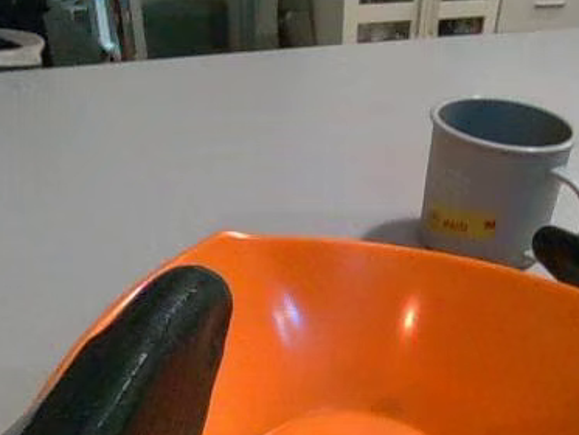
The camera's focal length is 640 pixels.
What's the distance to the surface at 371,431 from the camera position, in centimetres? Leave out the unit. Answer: 23.8
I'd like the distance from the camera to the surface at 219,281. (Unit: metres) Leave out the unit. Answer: 0.097
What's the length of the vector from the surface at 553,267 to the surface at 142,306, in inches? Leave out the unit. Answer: 9.6
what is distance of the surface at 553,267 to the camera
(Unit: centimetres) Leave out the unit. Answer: 28.1
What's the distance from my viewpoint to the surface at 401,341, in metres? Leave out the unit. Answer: 0.249
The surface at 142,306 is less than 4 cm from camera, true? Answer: No.
